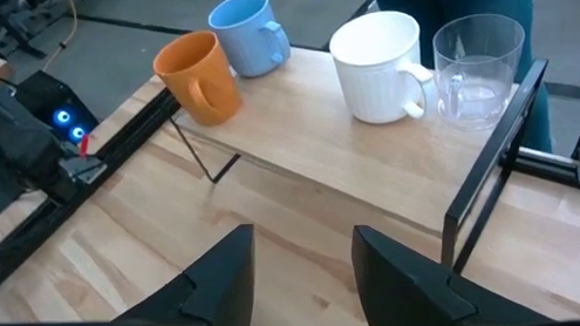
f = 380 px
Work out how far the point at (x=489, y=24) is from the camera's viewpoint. 0.357 m
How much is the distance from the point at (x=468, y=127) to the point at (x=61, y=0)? 5.211 m
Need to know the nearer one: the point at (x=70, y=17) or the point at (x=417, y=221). the point at (x=417, y=221)
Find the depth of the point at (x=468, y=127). 0.373 m
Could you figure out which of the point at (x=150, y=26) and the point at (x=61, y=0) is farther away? the point at (x=61, y=0)
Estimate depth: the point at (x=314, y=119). 0.462 m
